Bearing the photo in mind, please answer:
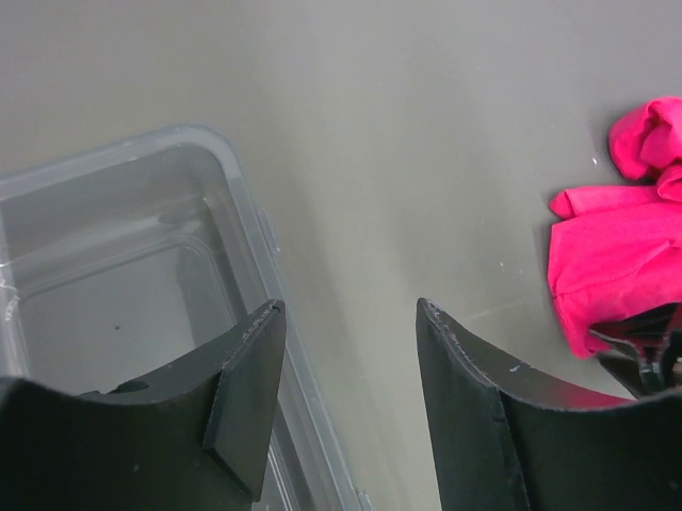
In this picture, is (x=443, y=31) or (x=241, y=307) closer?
(x=241, y=307)

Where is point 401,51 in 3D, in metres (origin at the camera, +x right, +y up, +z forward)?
(0.058, 0.218, 0.440)

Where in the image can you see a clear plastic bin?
[229,160]

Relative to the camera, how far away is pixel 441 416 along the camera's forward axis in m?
0.107

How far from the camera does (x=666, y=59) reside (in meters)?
0.462

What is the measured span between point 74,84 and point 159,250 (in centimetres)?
19.3

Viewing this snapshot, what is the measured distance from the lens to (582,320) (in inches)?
15.29

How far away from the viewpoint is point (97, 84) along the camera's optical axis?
0.412 meters

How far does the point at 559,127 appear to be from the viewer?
0.440 m

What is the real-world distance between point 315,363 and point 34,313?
25.8 centimetres

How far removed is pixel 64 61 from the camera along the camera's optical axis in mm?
414

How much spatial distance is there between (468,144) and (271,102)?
20.6cm

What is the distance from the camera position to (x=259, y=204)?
0.404 meters

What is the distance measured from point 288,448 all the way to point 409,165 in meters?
0.291

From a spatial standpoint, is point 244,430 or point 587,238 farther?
point 587,238

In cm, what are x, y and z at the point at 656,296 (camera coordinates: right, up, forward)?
(28.7, -3.7, 38.1)

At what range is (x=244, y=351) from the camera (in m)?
0.095

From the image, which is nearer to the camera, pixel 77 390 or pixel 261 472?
pixel 261 472
